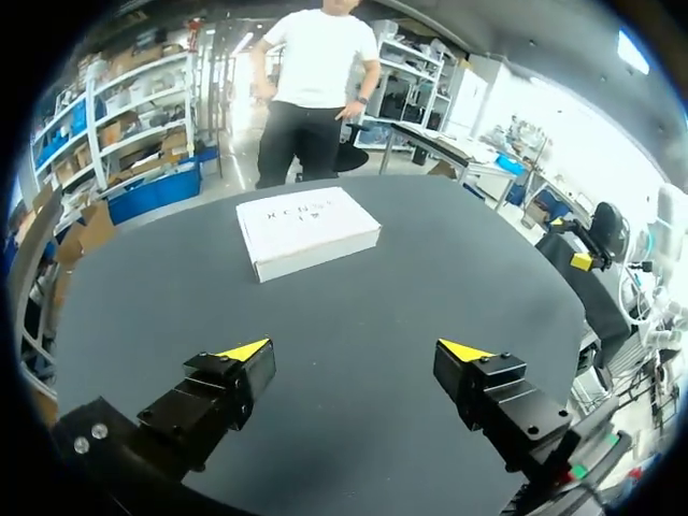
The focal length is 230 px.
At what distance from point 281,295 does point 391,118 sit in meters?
3.21

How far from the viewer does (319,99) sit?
2.505 feet

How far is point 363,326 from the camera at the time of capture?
0.28 meters

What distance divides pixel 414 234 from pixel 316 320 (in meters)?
0.27

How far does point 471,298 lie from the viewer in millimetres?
346

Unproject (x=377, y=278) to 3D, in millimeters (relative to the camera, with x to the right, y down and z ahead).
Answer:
(36, 20, 340)

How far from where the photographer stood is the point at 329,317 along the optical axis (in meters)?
0.28

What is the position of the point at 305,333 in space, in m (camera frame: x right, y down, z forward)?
(-0.058, 0.081, 0.259)

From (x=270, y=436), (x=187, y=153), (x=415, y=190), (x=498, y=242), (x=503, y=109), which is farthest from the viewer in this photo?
(x=503, y=109)

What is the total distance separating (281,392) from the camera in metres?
0.20

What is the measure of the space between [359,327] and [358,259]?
0.12 m

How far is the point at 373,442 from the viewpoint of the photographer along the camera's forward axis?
0.591 feet

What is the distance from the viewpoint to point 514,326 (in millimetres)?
317

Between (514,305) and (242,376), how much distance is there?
44.8 centimetres

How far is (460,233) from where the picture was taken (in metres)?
0.48

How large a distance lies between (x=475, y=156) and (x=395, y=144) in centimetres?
224.9

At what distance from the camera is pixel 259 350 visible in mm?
97

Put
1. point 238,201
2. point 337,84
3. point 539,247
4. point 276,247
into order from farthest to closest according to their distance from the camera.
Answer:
1. point 539,247
2. point 337,84
3. point 238,201
4. point 276,247

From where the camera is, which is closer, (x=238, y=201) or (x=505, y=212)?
(x=238, y=201)

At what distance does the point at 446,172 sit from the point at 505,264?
1.81 metres

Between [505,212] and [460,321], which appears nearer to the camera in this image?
[460,321]

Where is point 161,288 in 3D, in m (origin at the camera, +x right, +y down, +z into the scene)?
(-0.287, 0.034, 0.247)

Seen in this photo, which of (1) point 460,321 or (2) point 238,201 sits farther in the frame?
(2) point 238,201
